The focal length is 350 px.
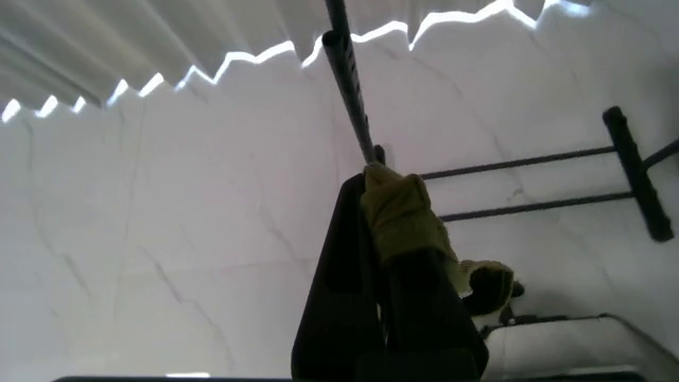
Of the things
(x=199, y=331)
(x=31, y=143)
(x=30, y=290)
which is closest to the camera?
(x=199, y=331)

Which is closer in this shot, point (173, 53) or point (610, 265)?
point (610, 265)

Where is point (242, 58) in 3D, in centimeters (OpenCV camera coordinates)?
(-39.3, -55.0, 142.2)

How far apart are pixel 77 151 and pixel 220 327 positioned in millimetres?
1014

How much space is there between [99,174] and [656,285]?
1.91 m

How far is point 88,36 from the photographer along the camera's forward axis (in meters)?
1.21

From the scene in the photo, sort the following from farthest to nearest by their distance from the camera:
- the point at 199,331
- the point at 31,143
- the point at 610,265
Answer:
1. the point at 31,143
2. the point at 199,331
3. the point at 610,265

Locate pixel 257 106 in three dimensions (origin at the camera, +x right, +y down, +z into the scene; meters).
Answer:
(-0.314, -0.333, 1.348)

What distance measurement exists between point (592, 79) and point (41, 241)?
82.44 inches

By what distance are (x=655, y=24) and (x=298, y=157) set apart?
4.174 feet

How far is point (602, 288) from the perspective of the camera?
93.4 centimetres

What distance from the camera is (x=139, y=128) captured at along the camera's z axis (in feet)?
4.69

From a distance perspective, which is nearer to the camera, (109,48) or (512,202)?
(512,202)

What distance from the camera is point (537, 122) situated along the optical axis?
1113 millimetres

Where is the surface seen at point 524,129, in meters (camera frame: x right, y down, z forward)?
(0.603, -0.201, 1.113)

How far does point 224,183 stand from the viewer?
127.2cm

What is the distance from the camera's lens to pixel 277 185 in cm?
122.5

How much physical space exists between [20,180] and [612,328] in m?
2.09

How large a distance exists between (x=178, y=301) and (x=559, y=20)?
5.398 feet

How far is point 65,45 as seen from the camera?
1241 millimetres

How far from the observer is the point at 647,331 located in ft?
2.89

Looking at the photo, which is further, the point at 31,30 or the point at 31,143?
the point at 31,143

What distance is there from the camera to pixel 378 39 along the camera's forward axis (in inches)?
52.49
